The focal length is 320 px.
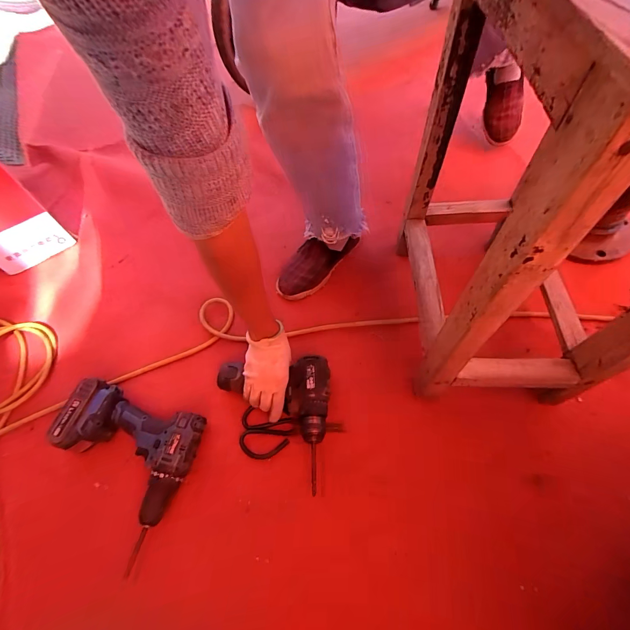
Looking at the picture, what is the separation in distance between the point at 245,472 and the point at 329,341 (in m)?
0.271

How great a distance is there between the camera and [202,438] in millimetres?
547

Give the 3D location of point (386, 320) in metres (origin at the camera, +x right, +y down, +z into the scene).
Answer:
(0.144, 0.010, 0.657)

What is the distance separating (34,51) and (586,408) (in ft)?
6.827

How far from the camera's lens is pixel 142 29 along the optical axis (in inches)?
6.93

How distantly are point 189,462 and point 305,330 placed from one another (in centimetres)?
29.8

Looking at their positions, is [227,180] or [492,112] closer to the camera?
[227,180]

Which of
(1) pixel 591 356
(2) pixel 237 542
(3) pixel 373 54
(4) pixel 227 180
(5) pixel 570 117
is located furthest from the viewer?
(3) pixel 373 54

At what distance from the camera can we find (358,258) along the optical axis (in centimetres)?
74.7

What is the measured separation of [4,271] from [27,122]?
65.0 cm

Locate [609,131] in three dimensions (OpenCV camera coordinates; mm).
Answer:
(153, -95, 169)

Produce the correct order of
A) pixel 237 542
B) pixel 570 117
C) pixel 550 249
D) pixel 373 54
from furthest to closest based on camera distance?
pixel 373 54
pixel 237 542
pixel 550 249
pixel 570 117

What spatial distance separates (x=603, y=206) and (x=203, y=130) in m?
0.271

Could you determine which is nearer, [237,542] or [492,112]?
[237,542]

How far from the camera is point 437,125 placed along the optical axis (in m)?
0.478

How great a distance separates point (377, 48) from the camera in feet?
3.862

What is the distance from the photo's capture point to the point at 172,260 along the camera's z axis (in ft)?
2.677

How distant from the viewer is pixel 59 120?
1.092 m

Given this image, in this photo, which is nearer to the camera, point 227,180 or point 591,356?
point 227,180

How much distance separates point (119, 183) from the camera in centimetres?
85.9

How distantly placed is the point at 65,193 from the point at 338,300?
90.2cm

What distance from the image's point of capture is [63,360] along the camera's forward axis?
656 mm

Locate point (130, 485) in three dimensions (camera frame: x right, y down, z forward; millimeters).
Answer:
(-322, 298, 567)
